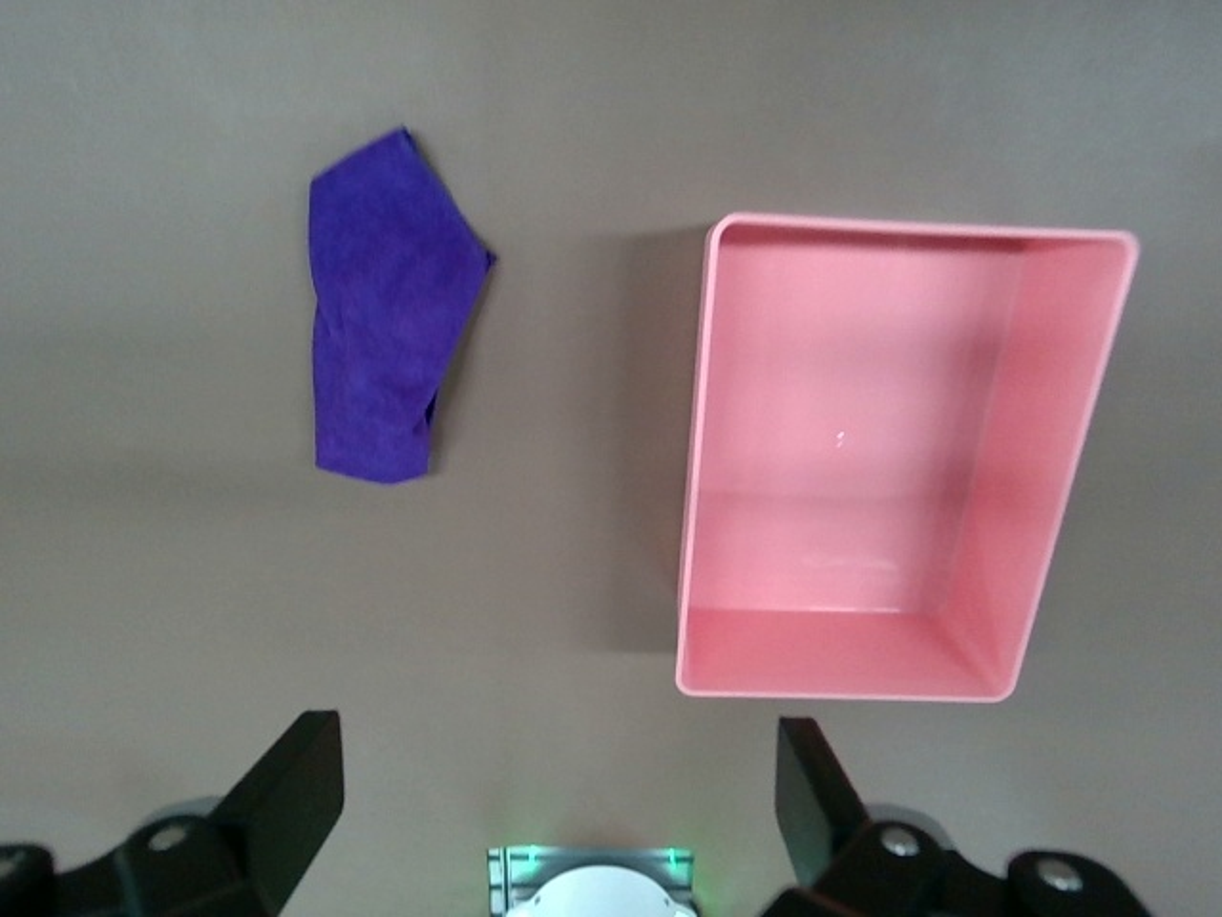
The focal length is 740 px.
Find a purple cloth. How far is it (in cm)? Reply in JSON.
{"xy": [401, 266], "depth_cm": 49.1}
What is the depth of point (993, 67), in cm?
46.6
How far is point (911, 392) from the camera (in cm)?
53.8
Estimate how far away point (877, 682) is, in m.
0.53
